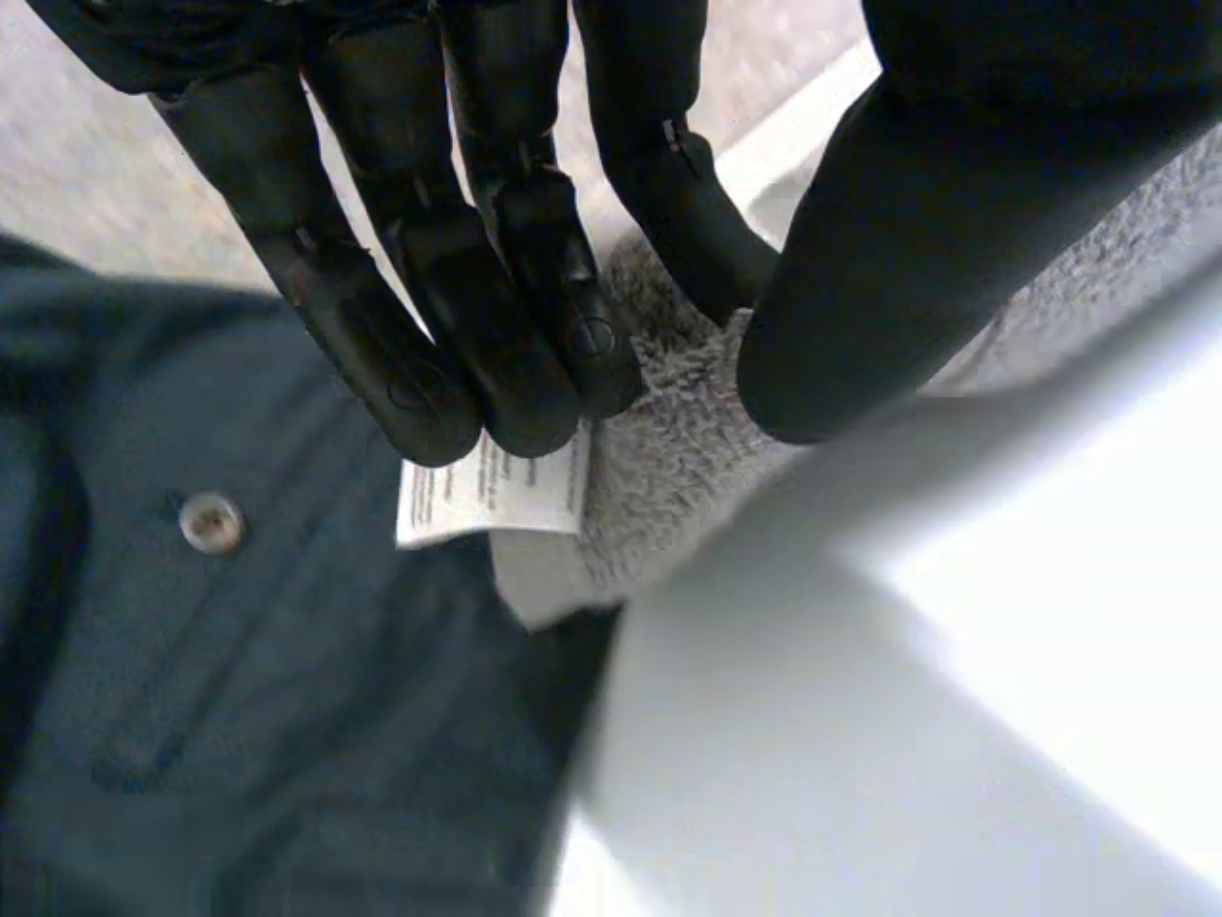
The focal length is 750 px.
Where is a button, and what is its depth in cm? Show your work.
Pixel: (212, 522)
Opposite edges: (180, 523), (243, 523)
Size in the image = 243 - 180 = 63 px
Physical size ≈ 1.6 cm
Depth = focal length * physical size / size in the image = 750 * 1.6 / 63 = 19.0 cm
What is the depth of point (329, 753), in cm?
18.1
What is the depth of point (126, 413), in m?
0.208
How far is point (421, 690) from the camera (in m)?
0.199
